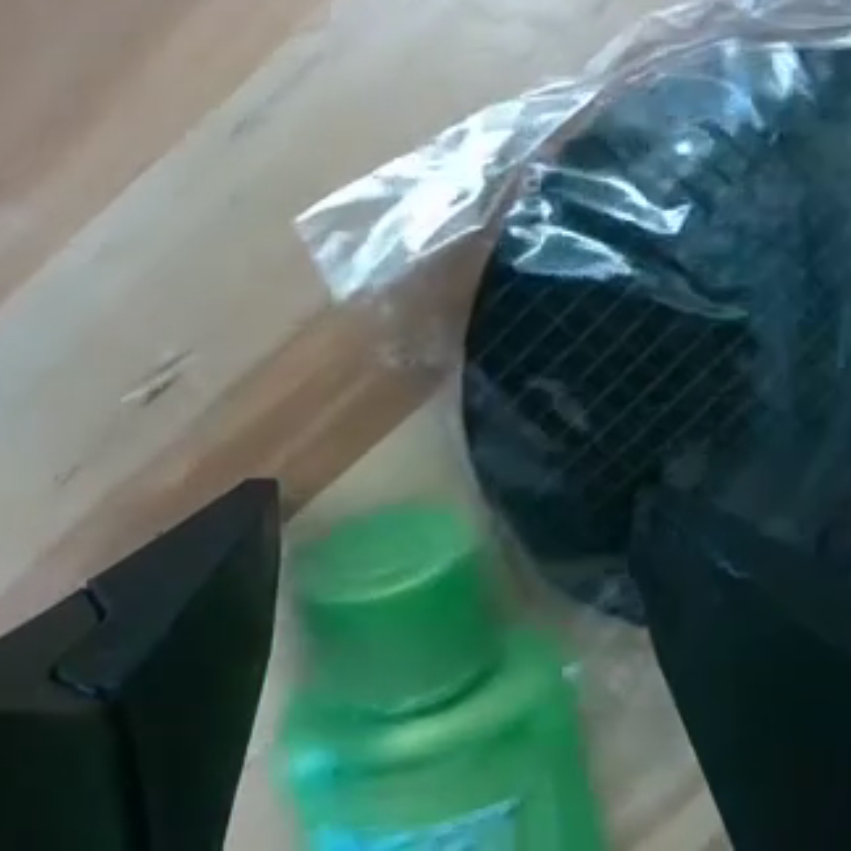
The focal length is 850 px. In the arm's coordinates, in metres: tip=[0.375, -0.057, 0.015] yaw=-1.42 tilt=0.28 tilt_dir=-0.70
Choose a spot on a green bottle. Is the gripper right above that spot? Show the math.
Green bottle: at (437, 692)
Going straight down, the gripper lands at: (457, 535)
Gap right in the image ≈ -0.006 m
Gap up in the image ≈ -0.014 m
Image right, in the arm's axes = (cos(yaw), sin(yaw)) = (cos(-1.42), sin(-1.42)) = (0.150, -0.989)
Image up, in the arm's axes = (-sin(yaw), cos(yaw)) = (0.989, 0.150)
Move = gap right * image right + gap up * image up = -0.006 * (0.150, -0.989) + (-0.014) * (0.989, 0.150) = (-0.015, 0.004) m
Goal = tip + move = (0.375, -0.057) + (-0.015, 0.004) = (0.360, -0.053) m
Distance to move = sqrt((-0.015)^2 + 0.004^2) = 0.016 m
Lined up (within 0.02 m)? 0.016 < 0.02, so yes
